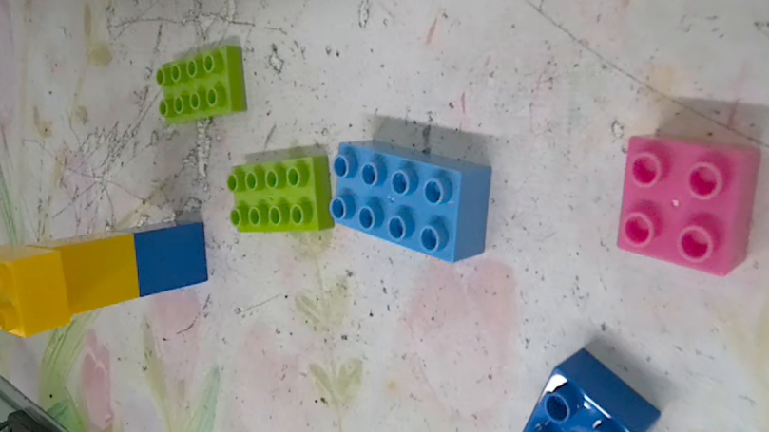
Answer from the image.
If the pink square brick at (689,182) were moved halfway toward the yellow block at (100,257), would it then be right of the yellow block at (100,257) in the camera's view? yes
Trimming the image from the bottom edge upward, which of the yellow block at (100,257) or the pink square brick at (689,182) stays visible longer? the pink square brick
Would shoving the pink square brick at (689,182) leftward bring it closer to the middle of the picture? yes
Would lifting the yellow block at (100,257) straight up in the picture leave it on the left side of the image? yes
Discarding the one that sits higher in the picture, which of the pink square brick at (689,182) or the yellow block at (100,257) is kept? the yellow block
